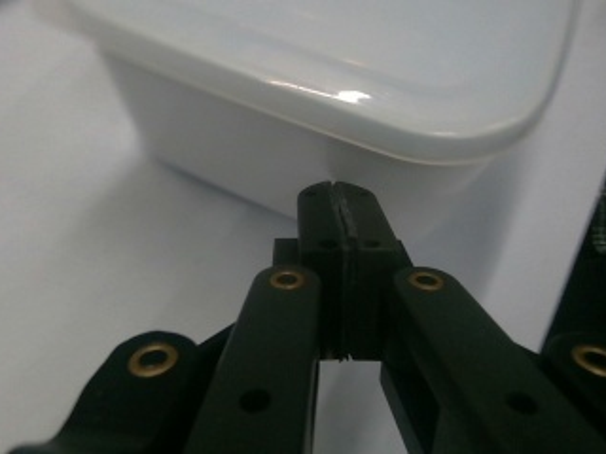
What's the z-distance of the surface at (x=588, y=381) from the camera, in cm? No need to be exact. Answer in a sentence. The camera is separated from the surface at (x=588, y=381) by 6 centimetres.
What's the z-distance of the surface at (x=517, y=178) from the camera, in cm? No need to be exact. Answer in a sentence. The camera is separated from the surface at (x=517, y=178) by 16 centimetres.
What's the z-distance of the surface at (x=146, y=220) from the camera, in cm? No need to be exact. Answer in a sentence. The camera is separated from the surface at (x=146, y=220) by 14 centimetres.
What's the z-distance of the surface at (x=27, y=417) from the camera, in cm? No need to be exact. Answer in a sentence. The camera is separated from the surface at (x=27, y=417) by 11 centimetres.
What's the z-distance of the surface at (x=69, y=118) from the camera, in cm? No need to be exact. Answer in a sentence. The camera is separated from the surface at (x=69, y=118) by 16 centimetres.
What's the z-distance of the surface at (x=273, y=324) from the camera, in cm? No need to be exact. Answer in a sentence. The camera is separated from the surface at (x=273, y=324) by 7 centimetres.
